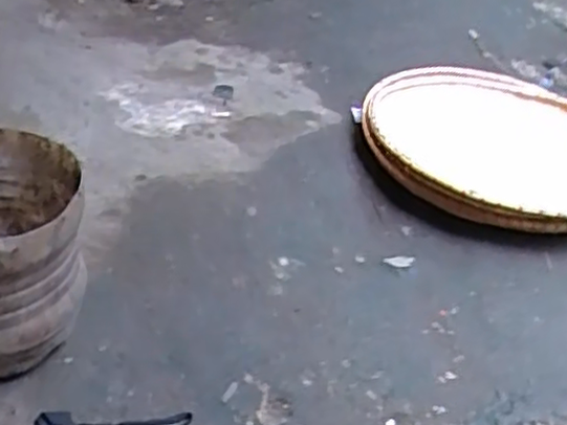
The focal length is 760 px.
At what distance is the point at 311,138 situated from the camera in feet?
5.013

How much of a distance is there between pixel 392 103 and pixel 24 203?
877 millimetres

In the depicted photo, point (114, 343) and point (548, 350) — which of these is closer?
point (114, 343)

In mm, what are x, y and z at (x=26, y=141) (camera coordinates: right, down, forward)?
(-324, -89, 966)

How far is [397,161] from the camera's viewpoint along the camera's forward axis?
1.402 metres

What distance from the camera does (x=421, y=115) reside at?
5.363 ft

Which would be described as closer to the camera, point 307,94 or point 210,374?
point 210,374

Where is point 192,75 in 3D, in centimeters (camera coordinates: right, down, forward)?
(-19.9, -29.9, 165.9)

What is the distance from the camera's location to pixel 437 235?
137.4 cm

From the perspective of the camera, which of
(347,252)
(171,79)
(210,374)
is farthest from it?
(171,79)

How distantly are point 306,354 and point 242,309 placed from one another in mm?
123

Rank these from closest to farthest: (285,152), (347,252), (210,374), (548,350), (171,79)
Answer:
(210,374) → (548,350) → (347,252) → (285,152) → (171,79)

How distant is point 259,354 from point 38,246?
36.7 centimetres

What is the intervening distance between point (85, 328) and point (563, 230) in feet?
2.756

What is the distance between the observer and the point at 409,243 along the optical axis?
1.346 meters

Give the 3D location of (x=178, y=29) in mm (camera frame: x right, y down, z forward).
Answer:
(-251, -439, 1825)

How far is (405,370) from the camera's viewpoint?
1090 millimetres

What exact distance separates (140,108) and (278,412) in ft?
2.488

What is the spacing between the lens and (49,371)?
97.2 cm

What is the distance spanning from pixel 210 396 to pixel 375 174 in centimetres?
62.9

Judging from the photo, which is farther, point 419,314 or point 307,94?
point 307,94

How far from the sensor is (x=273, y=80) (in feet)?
5.660

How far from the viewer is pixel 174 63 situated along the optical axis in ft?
5.622
